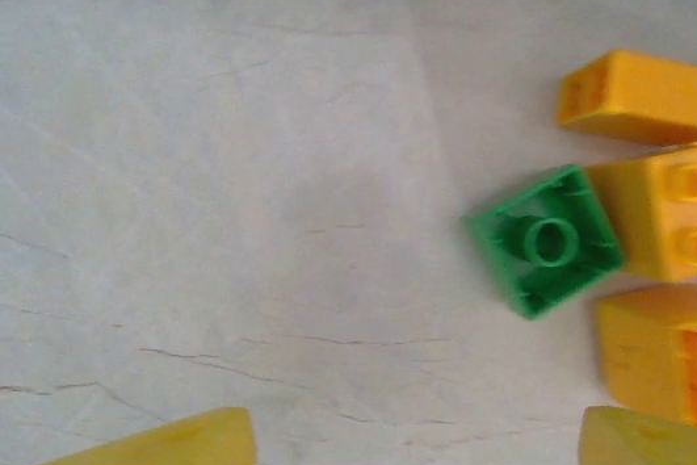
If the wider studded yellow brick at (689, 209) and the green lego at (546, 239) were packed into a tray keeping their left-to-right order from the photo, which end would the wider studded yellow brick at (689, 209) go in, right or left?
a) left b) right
b) right
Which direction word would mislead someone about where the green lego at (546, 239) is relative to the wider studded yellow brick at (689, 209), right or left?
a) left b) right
b) right
